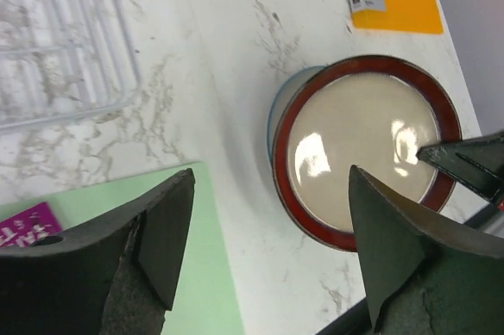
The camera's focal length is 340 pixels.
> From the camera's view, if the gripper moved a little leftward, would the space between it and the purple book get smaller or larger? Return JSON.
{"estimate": "smaller"}
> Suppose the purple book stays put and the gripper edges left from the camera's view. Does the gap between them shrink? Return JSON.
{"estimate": "yes"}
